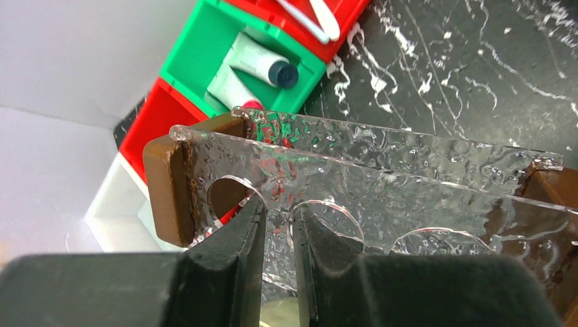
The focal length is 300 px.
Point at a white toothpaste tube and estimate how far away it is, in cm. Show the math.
Location: (249, 58)
Edge pixels: (256, 77), (271, 51)
Size in the image = sqrt((271 - 256)^2 + (77 - 51)^2) = 30 px
True size ≈ 3.3 cm
Depth = focal length * true size / size in the image = 300 * 3.3 / 30 = 33.0 cm
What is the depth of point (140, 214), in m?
0.480
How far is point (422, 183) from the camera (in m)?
0.102
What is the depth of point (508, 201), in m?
0.093
